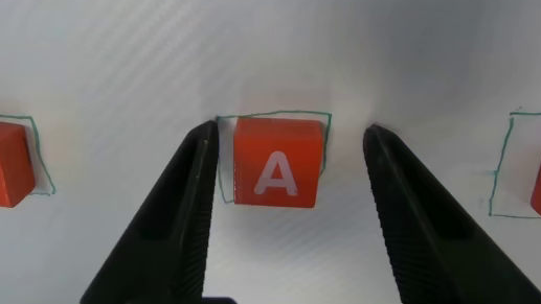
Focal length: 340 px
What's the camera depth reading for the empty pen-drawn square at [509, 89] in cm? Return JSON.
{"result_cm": null}

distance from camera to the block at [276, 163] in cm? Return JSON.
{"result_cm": 11.6}

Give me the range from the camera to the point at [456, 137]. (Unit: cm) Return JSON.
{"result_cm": 12.7}

